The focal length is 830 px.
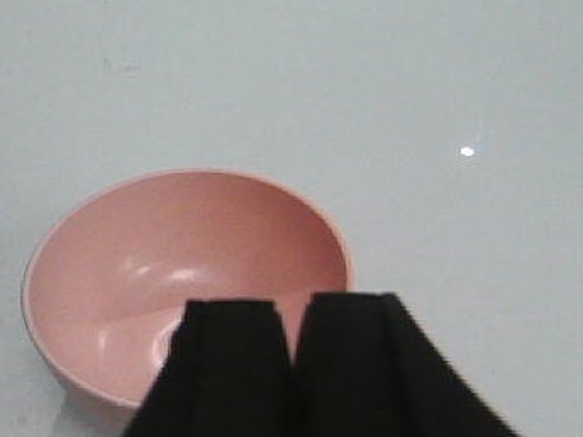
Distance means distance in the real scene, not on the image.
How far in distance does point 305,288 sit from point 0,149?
0.739ft

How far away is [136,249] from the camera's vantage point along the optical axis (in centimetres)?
39.2

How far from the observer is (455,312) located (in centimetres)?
41.5

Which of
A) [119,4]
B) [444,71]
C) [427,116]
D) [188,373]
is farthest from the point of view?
[119,4]

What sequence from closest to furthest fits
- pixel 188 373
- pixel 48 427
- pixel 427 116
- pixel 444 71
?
pixel 188 373 < pixel 48 427 < pixel 427 116 < pixel 444 71

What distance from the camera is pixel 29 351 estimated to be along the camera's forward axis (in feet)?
1.273

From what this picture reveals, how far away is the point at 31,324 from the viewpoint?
318 millimetres

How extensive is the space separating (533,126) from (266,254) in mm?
229

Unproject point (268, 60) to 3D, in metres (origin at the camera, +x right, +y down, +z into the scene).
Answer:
(-0.016, -0.113, 0.586)

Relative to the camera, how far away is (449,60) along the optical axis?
59.4cm

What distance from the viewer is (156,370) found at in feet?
1.195

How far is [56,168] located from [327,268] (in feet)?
0.656

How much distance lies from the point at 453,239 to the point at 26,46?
337 mm

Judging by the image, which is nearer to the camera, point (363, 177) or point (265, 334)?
point (265, 334)

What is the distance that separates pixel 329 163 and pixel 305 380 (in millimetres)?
407

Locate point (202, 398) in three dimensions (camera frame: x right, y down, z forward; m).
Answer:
(-0.009, 0.019, 0.090)

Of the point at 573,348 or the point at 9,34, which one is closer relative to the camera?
the point at 573,348

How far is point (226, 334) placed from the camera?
10.0 cm

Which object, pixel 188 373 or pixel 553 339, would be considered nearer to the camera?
pixel 188 373

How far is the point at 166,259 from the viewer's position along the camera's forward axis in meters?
0.399

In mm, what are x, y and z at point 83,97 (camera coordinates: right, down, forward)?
(-137, -80, 543)

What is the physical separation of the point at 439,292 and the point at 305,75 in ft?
0.690

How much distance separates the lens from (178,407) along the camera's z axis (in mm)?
88
